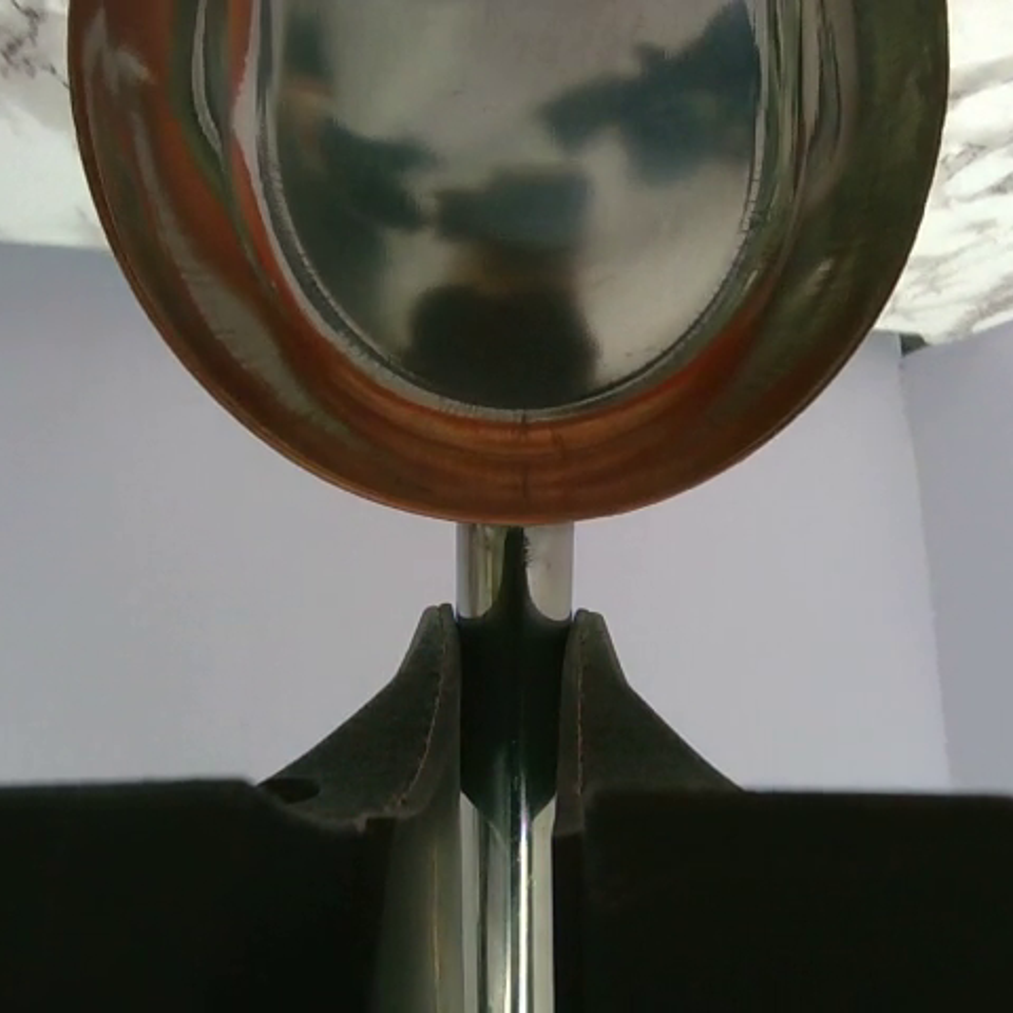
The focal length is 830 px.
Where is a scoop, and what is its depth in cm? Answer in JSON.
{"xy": [513, 262], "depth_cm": 14.3}
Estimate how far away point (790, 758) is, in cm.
57.1
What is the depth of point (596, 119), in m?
0.140
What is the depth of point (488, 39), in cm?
13.4
